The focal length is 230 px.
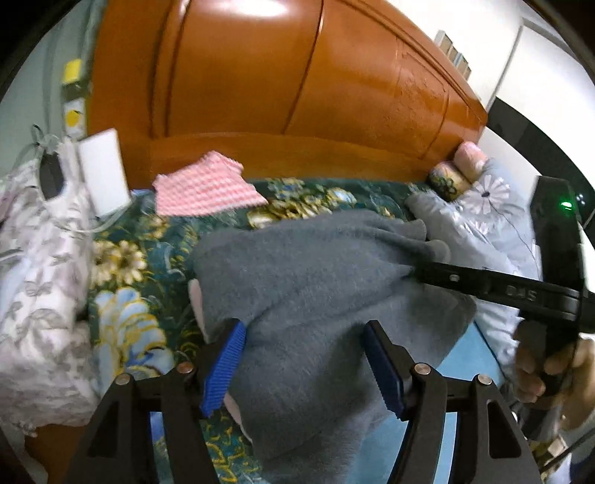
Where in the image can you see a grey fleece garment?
(309, 290)

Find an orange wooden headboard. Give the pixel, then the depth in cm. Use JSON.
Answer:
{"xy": [283, 86], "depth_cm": 37.2}

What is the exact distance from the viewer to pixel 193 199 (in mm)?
407

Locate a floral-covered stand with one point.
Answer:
(41,290)

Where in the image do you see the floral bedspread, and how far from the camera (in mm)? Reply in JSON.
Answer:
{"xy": [123, 335], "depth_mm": 225}

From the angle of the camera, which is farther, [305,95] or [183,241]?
[305,95]

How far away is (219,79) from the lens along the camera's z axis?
0.30 meters

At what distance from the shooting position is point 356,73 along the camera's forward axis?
1.317ft

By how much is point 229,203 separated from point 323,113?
1.034ft

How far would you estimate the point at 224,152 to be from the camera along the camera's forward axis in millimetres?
447

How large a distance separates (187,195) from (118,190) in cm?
14.8

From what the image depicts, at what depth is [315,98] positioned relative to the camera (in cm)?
42.7

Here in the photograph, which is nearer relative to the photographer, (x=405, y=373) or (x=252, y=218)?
(x=405, y=373)

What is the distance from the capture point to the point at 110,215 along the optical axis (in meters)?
0.32

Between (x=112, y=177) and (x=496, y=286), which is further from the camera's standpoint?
(x=112, y=177)

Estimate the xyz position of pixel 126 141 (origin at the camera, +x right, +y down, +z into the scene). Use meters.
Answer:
(-0.331, -0.230, 0.298)

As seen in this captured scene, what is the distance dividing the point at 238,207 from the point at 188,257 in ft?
0.54

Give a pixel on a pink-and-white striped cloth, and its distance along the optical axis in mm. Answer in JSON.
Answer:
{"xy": [205, 190], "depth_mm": 416}

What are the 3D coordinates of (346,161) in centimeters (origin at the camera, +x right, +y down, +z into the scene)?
(14.0, -30.7, 64.2)

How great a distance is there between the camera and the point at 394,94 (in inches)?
19.39

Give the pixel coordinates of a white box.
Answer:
(104, 171)

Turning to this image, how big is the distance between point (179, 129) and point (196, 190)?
135 mm

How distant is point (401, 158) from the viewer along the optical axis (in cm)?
74.9
